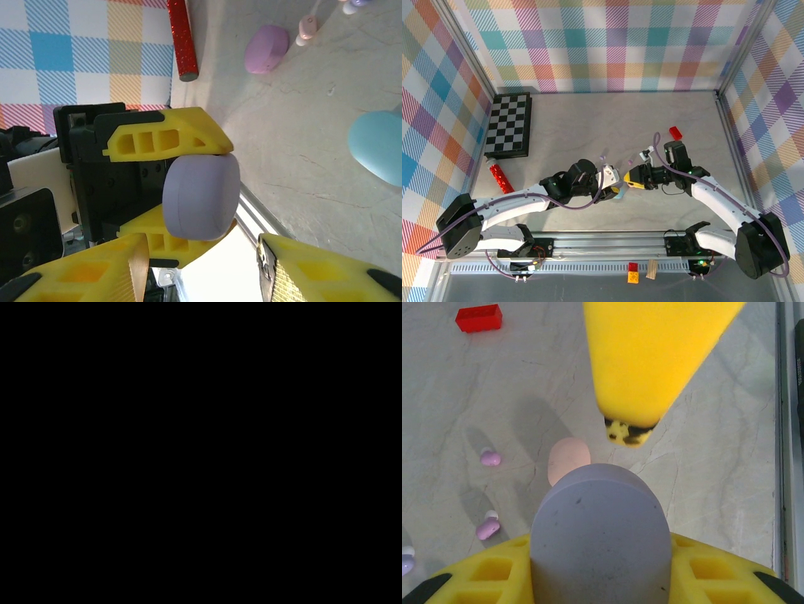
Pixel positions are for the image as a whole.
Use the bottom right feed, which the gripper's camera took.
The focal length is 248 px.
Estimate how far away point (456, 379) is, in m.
0.346
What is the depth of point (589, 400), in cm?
30.6
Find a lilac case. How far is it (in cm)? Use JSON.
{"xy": [602, 535], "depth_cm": 6.4}
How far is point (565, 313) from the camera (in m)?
0.401
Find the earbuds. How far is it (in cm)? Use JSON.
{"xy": [490, 456], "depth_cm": 26.3}
